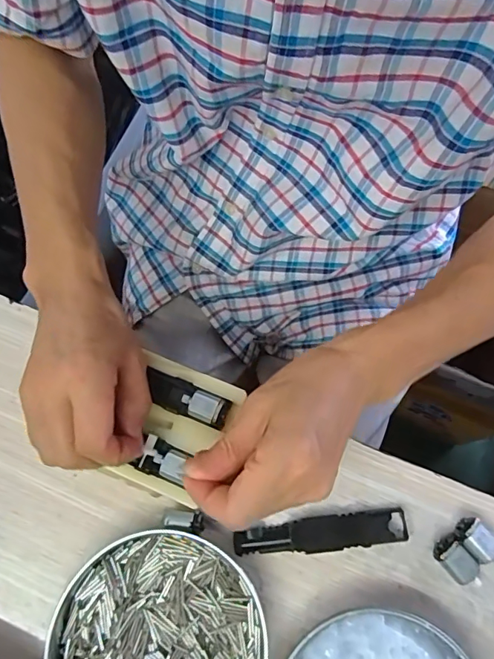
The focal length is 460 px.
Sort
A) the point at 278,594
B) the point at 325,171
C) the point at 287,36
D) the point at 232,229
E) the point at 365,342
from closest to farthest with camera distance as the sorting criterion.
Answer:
the point at 287,36, the point at 365,342, the point at 278,594, the point at 325,171, the point at 232,229

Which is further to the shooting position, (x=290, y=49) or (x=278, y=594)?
(x=278, y=594)

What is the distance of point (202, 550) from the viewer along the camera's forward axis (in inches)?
12.50

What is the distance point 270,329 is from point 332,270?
95 mm

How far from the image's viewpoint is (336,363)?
10.89 inches

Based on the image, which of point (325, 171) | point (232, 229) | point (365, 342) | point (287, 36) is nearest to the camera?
point (287, 36)

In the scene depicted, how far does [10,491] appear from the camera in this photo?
13.70 inches

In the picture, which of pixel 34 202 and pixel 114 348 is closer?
pixel 114 348

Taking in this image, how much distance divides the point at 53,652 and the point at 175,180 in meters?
0.385

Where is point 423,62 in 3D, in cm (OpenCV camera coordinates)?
(9.6, -14.6, 25.4)

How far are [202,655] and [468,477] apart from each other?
836 millimetres

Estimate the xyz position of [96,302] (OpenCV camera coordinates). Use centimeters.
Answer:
(-9.9, -1.8, 30.6)

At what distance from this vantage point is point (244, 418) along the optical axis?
10.68 inches

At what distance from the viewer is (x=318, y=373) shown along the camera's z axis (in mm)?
274

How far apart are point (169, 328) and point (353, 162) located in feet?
0.770

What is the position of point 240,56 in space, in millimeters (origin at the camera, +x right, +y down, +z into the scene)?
(-4, -150, 256)

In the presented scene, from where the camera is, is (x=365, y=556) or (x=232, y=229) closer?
(x=365, y=556)

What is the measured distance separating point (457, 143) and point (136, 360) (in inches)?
9.28

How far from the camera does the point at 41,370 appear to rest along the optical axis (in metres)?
0.292

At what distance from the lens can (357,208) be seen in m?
0.338

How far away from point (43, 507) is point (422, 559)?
10.75 inches

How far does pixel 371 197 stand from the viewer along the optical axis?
0.321 metres

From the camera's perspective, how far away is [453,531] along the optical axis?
323 millimetres
